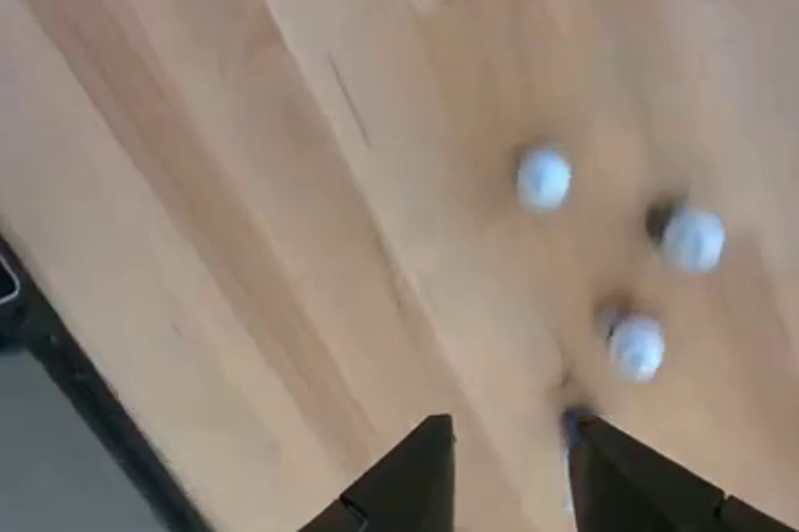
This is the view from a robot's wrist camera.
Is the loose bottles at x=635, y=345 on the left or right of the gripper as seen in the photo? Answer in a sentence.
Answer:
With the gripper as reference, the loose bottles at x=635, y=345 sits to the right.
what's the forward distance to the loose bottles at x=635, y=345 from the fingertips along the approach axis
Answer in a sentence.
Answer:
The fingertips would draw even with the loose bottles at x=635, y=345 after a forward move of 0.118m.
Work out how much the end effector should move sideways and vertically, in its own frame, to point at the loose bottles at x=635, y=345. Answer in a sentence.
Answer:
The in-plane displacement from the gripper axis to the loose bottles at x=635, y=345 amounts to 0.050m to the right and 0.025m down.
